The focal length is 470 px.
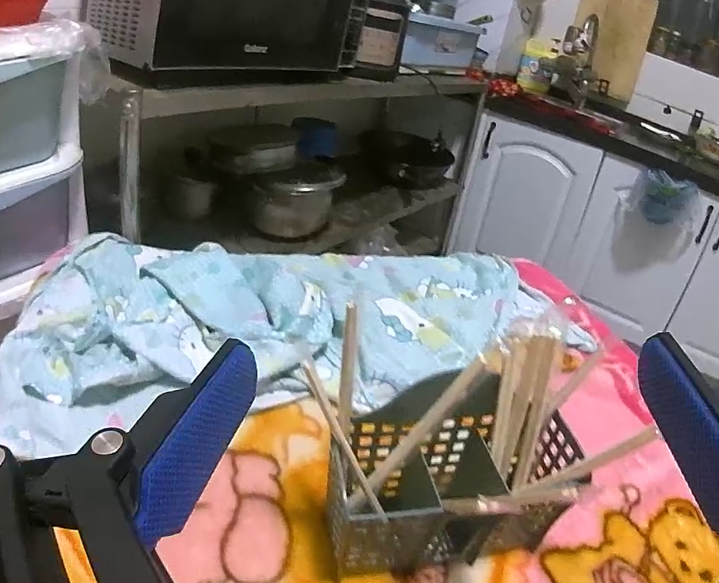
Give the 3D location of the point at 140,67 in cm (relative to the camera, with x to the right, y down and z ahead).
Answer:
(-33.1, -30.3, 57.5)

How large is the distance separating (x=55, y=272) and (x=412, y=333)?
0.464m

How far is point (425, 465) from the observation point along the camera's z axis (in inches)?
12.03

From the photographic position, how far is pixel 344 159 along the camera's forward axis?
4.960ft

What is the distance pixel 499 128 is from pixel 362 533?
1409 millimetres

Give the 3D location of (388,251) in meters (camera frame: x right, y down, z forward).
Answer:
(0.079, -0.110, 1.286)

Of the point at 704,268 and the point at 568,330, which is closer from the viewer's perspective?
the point at 568,330

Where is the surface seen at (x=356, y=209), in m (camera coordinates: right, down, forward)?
(-0.009, -0.214, 1.224)

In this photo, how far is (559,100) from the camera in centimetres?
166.2

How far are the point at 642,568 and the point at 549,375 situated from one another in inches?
9.18

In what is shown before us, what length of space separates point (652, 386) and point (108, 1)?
33.74 inches

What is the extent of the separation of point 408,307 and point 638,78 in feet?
5.385

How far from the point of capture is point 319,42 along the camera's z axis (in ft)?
2.485

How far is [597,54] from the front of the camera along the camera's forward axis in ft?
5.005

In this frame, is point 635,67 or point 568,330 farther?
point 635,67

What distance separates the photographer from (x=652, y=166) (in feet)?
3.816

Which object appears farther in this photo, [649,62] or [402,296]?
[649,62]

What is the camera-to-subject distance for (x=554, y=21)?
5.303ft

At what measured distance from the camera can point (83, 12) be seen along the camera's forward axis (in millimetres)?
687

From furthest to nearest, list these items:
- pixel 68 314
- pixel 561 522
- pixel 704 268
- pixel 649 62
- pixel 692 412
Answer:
pixel 649 62
pixel 704 268
pixel 68 314
pixel 561 522
pixel 692 412

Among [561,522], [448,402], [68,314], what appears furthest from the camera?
[68,314]

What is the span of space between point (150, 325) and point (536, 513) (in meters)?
0.390

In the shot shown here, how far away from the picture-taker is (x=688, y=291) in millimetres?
1229
